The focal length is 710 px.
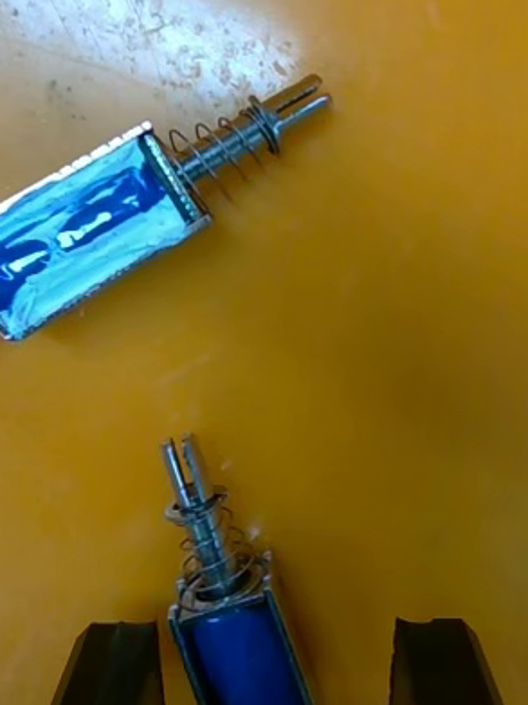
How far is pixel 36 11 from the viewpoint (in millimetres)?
97

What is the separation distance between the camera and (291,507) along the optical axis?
0.361 feet

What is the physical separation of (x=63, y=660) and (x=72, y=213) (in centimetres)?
7.1

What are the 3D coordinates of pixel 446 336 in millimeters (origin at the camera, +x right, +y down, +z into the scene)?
(27, -2, 105)

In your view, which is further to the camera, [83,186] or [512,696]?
[512,696]

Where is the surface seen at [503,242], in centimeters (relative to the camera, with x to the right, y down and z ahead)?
(3.5, -1.6, 10.3)

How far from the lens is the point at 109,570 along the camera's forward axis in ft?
0.37

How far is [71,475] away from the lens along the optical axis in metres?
0.11

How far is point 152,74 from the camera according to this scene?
9.8 cm

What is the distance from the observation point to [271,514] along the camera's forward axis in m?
0.11

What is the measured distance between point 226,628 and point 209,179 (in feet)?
0.20

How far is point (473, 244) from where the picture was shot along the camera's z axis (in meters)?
0.10

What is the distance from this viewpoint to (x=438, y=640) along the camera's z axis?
0.309 feet

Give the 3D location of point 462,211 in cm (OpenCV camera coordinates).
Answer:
(2.9, -2.1, 10.2)

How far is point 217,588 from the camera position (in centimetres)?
10.1

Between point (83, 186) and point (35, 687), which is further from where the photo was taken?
point (35, 687)

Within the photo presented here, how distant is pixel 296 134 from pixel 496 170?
30mm

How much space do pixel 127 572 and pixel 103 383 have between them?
30 mm

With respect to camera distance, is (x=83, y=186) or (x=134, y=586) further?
(x=134, y=586)

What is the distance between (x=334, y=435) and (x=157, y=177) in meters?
0.05

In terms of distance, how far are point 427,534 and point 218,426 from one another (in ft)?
0.12
